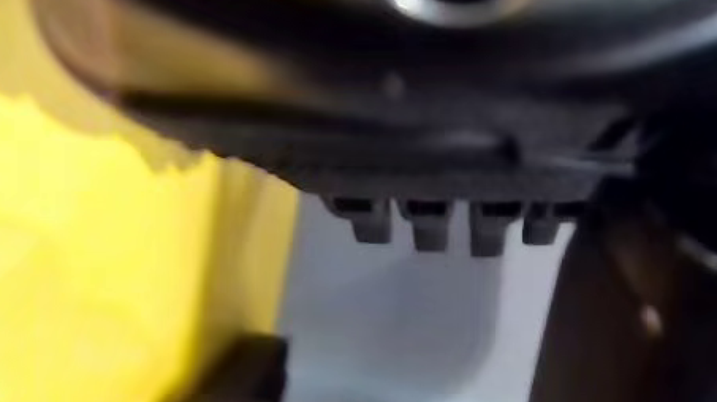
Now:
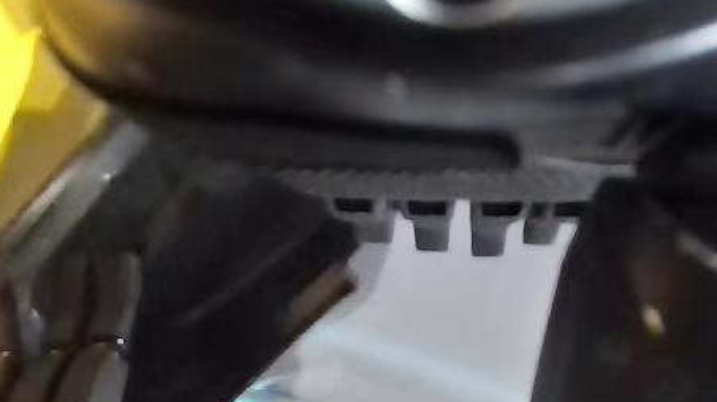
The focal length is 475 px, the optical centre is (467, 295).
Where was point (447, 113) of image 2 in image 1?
moved
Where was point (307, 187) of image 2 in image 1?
on the gripper
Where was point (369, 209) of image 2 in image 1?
on the gripper
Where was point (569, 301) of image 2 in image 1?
on the gripper
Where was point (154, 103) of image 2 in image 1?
on the gripper
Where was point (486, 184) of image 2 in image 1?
on the gripper
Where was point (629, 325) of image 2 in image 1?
on the gripper
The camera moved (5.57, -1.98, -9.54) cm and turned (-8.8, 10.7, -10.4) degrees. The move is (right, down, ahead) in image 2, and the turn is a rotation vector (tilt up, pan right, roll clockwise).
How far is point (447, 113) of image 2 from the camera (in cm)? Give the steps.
In image 1: it moved, so can't triangulate
Estimated depth ~ 6.2 cm
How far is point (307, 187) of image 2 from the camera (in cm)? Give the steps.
In image 1: it moves with the camera, so can't triangulate
Estimated depth ~ 8.0 cm
